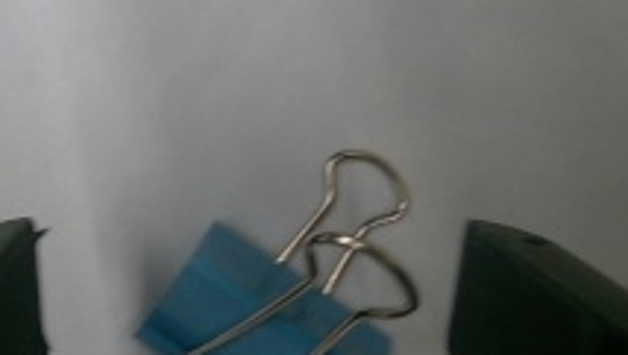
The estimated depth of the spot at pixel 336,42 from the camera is 13.4 centimeters.
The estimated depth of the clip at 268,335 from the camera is 11.4 centimeters.
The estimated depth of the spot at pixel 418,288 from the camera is 13.5 centimeters.
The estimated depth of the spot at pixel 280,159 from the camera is 13.2 centimeters.
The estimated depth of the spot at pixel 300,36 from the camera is 13.3 centimeters.
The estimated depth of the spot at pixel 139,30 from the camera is 12.8 centimeters.
